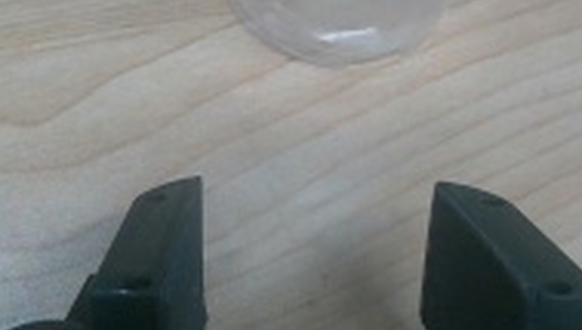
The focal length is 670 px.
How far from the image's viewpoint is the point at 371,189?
0.415ft

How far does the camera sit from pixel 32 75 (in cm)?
12.7

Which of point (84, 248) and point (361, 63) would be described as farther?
point (361, 63)

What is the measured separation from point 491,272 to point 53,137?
80 mm

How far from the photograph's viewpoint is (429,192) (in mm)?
129

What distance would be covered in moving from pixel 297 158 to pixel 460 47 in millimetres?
48

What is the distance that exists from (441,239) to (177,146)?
5.4 centimetres

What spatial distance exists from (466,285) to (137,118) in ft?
0.227

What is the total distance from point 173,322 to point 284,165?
5.6 cm

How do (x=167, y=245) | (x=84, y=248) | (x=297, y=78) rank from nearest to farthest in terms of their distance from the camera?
1. (x=167, y=245)
2. (x=84, y=248)
3. (x=297, y=78)

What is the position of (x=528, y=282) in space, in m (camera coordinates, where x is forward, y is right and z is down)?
(0.073, 0.026, 0.013)

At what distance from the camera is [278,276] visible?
0.114m

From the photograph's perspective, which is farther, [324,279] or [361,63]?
[361,63]

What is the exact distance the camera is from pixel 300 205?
0.402ft

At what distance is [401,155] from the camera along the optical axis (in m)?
0.132

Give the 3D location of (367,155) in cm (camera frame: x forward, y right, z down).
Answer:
(13.0, 1.5, -0.2)

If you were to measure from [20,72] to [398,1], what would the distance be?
78mm

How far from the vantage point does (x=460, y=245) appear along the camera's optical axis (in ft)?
0.290

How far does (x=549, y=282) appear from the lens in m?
0.074

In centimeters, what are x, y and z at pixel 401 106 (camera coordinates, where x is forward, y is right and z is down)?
(13.8, 2.2, -1.2)

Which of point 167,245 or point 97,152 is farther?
point 97,152

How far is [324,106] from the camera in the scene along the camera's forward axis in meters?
0.135

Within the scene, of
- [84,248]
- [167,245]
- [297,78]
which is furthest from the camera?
[297,78]
